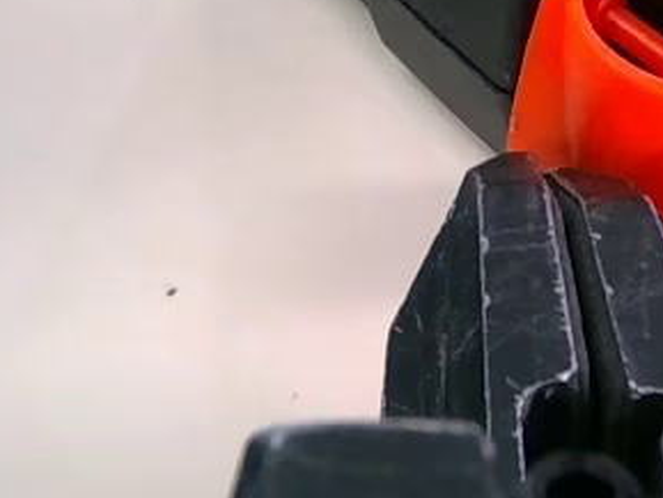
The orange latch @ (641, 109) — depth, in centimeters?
8.9 cm
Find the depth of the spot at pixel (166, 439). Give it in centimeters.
14.3 cm
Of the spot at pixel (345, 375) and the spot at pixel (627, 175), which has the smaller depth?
the spot at pixel (627, 175)
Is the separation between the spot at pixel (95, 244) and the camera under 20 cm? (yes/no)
yes
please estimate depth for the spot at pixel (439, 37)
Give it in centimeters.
13.1 cm
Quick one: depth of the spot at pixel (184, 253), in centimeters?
15.9 cm
